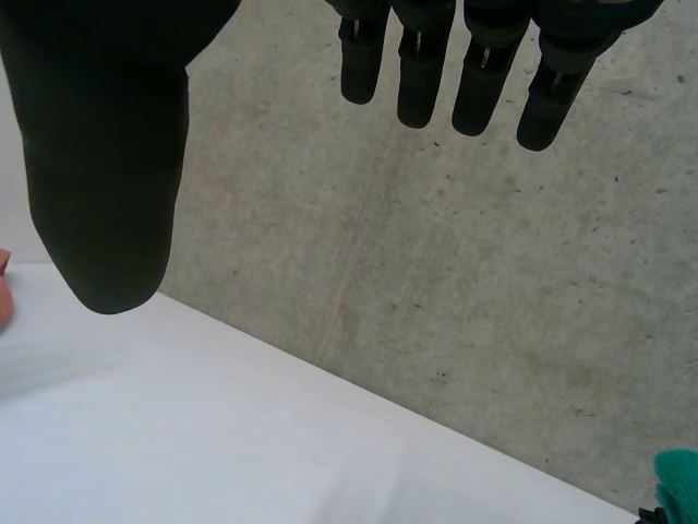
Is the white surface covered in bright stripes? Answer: No, it's plain white
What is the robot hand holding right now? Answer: Nothing
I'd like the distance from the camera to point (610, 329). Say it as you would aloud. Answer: six hundred nineteen millimetres
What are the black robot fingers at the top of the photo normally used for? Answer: Gripping and handling objects
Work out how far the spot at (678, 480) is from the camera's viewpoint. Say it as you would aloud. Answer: three hundred thirty-four millimetres
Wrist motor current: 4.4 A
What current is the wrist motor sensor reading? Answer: The wrist motor current reads 4.4 A.
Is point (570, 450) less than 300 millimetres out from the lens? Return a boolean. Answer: false
